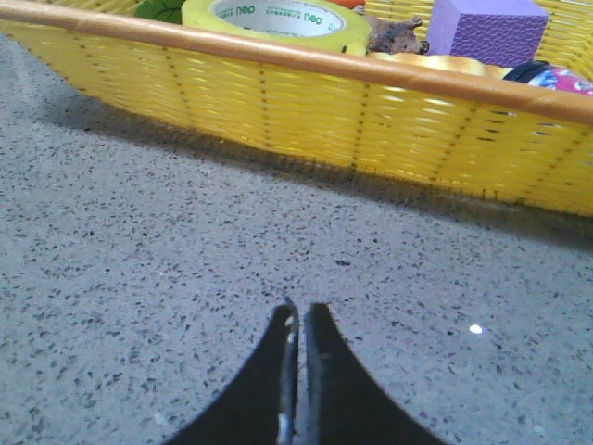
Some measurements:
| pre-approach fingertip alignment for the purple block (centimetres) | right: 13; up: 8 |
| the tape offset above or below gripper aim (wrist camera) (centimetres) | up: 8 |
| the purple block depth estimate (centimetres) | 30 |
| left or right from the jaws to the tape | left |
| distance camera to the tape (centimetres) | 31 |
